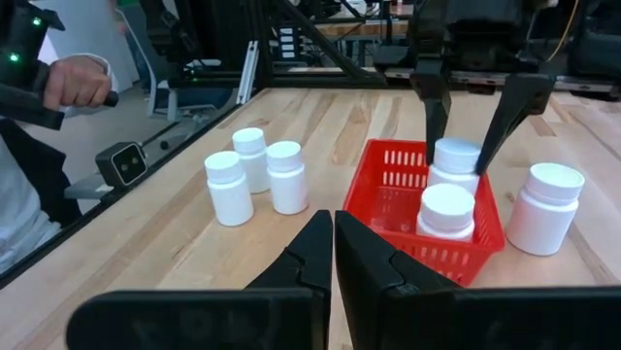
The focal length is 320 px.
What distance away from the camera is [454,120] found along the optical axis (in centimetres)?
51.8

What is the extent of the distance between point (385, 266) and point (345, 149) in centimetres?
40.0

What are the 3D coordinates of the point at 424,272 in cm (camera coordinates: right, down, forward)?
(2.4, 2.1, 6.5)

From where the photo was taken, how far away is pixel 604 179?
0.35m

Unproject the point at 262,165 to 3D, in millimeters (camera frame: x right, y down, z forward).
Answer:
(-53, -8, 365)

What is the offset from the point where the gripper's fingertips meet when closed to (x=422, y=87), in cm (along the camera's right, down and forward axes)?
(9.0, -9.3, 16.8)

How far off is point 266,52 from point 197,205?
47.0 cm

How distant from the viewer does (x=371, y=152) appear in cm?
34.7

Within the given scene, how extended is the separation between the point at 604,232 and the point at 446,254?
0.18 meters

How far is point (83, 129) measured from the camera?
265.4 centimetres

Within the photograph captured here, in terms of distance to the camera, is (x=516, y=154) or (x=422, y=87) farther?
(x=516, y=154)

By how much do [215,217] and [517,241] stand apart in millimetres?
295

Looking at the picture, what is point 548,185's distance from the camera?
238 millimetres

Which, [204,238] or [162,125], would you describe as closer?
[204,238]

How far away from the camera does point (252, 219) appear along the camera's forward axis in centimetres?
34.1

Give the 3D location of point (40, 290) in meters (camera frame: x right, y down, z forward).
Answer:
(-0.238, 0.105, 0.278)

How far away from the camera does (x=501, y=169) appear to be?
1.258ft

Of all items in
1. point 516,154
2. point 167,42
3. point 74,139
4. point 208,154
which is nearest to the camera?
point 516,154

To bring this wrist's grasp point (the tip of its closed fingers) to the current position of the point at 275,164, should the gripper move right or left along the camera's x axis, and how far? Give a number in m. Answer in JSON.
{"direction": "left", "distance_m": 0.044}

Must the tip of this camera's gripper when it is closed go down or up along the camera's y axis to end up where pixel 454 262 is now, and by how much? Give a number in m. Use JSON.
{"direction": "down", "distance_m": 0.047}

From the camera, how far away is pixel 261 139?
359mm

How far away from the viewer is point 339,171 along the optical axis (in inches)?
16.13

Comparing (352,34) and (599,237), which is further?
(352,34)

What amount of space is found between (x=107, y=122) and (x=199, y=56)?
2.44 m

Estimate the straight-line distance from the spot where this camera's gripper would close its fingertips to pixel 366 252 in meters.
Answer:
0.03

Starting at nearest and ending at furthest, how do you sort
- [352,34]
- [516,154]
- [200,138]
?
[516,154] < [200,138] < [352,34]

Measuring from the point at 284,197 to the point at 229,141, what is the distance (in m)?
0.23
